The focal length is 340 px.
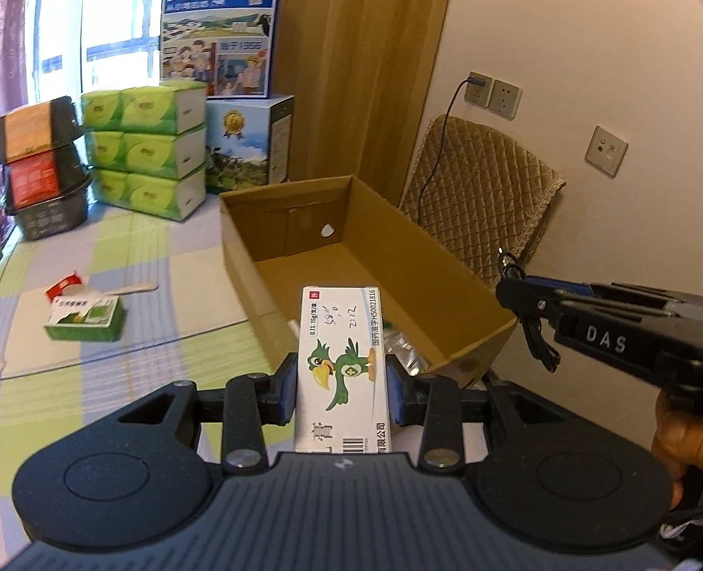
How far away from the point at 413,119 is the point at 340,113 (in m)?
0.265

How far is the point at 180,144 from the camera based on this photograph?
475 millimetres

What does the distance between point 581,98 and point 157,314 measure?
90.0 centimetres

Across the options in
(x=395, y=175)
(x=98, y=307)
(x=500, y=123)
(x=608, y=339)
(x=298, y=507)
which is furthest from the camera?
(x=395, y=175)

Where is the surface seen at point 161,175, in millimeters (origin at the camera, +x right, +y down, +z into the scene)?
(-329, -190, 502)

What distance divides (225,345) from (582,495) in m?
0.406

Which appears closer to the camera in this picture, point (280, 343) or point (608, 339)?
point (608, 339)

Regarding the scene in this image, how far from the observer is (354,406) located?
0.424 ft

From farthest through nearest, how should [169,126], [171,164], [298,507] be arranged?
[171,164], [169,126], [298,507]

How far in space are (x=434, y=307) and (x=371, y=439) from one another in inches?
12.73

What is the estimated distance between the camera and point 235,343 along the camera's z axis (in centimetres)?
40.0

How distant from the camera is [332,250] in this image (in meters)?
0.570

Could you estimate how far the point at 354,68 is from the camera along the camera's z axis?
2.369 feet

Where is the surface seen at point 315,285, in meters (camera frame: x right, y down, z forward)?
(-0.053, 0.000, 0.501)

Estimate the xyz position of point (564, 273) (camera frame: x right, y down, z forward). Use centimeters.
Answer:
(51.7, -2.7, 70.4)

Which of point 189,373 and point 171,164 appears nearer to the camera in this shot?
point 189,373

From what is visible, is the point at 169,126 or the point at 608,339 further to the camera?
the point at 169,126

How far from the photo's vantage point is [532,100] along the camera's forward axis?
2.085ft

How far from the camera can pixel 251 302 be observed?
1.208 feet

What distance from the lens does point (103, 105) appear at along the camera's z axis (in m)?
0.427

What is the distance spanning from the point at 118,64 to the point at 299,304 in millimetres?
1573

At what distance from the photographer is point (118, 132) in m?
0.459

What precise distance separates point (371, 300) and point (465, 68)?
35.21 inches
